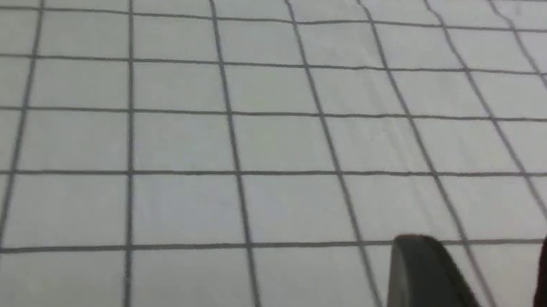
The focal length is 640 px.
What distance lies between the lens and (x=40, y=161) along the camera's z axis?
0.809 feet

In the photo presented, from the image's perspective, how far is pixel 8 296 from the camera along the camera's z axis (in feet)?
0.671

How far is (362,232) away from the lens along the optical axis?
0.254 meters

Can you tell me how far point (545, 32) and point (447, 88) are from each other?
0.096 metres

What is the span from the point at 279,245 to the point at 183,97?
88mm

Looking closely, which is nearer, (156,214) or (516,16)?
(156,214)

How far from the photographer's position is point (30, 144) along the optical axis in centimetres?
25.2

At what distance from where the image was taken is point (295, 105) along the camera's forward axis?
30.0 centimetres

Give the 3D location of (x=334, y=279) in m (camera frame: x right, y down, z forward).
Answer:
(0.021, 0.045, 0.235)

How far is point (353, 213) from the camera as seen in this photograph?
26.0 centimetres

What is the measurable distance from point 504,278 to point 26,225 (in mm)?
177

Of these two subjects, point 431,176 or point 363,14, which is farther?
point 363,14

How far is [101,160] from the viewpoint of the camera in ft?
0.830

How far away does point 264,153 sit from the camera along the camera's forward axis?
27.4cm

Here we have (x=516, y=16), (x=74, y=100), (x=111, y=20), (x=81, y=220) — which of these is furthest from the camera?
(x=516, y=16)

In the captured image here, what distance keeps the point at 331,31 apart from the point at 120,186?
15.8cm

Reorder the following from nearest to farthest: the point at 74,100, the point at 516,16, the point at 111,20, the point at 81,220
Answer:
1. the point at 81,220
2. the point at 74,100
3. the point at 111,20
4. the point at 516,16

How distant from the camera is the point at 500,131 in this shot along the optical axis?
12.36 inches

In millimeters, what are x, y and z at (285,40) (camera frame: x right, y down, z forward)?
(6, -59, 335)

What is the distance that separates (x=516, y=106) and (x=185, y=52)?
166 mm

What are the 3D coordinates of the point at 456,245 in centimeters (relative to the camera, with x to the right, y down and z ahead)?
(7.1, 3.5, 25.8)

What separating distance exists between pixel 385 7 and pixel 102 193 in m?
0.212

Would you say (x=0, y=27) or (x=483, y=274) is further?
(x=0, y=27)
